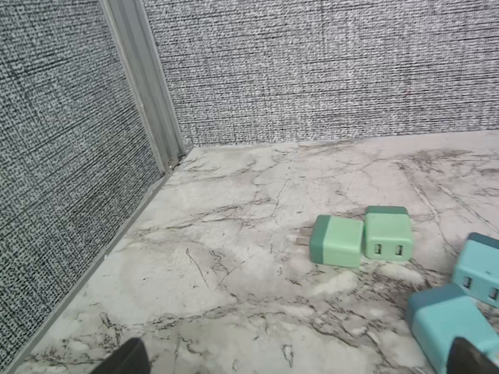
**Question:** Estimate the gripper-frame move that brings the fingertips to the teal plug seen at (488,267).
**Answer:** right 15 cm; down 7 cm; forward 11 cm

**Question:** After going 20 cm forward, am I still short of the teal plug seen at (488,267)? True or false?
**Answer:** false

